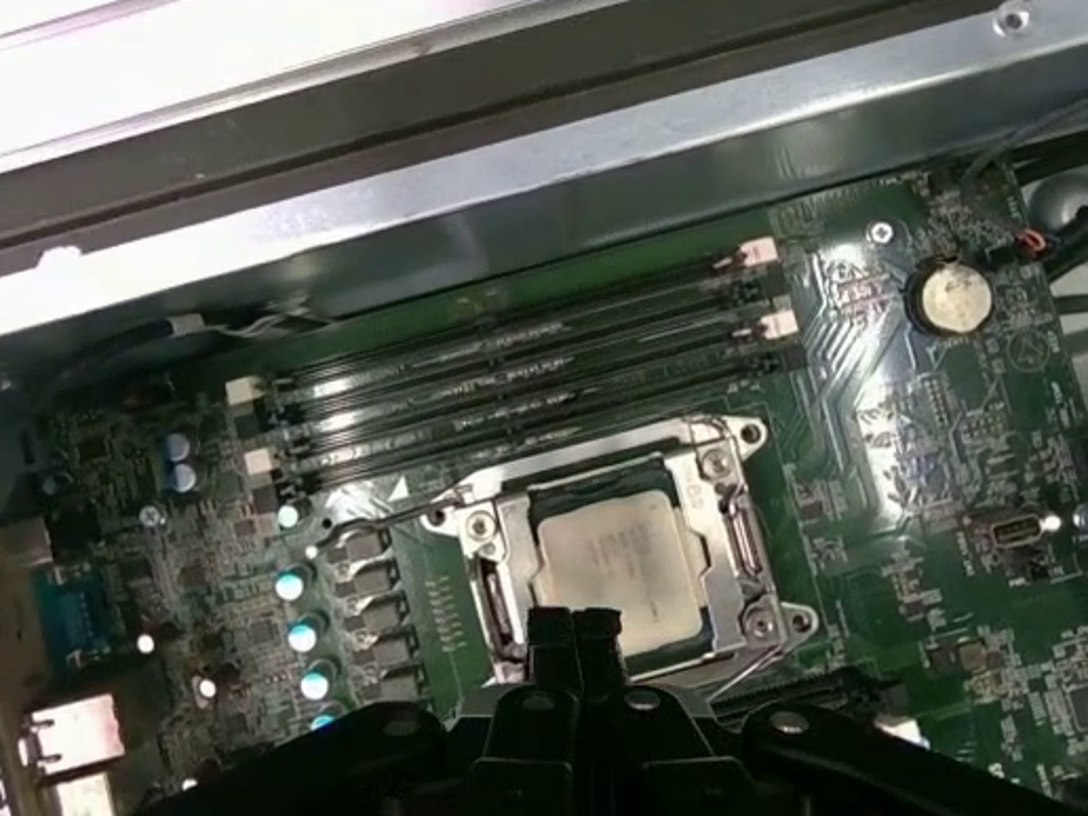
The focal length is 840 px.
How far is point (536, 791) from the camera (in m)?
0.092
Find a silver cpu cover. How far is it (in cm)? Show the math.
Location: (633, 523)
Endpoints: (477, 609), (759, 535)
Size in pixels = √((759 − 477)² + (609 − 535)²) = 292 px
Actual size ≈ 8.2 cm
Depth = focal length × actual size ÷ size in pixels = 840 × 8.2 ÷ 292 = 23.6 cm
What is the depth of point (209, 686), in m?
0.232
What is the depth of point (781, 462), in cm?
24.2
